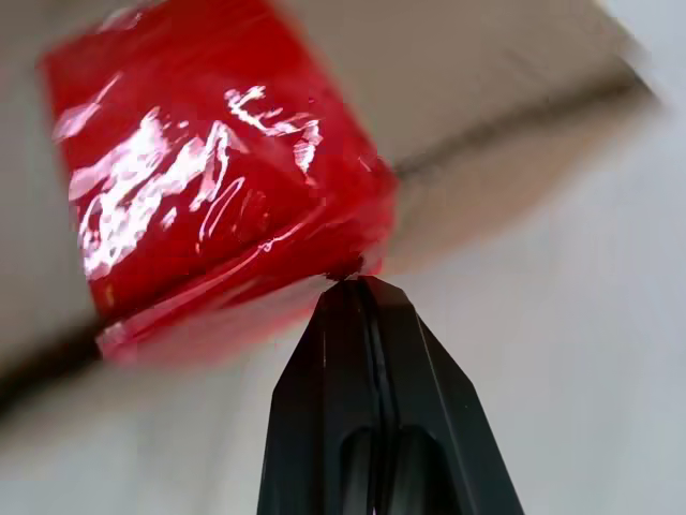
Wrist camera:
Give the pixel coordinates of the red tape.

<215, 172>

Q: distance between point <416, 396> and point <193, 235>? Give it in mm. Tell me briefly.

About 42 mm, straight-line.

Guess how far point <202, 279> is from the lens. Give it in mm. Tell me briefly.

That's 67 mm.

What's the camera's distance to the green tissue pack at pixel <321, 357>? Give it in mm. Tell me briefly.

I'd need a view that shows the green tissue pack, and this one doesn't.

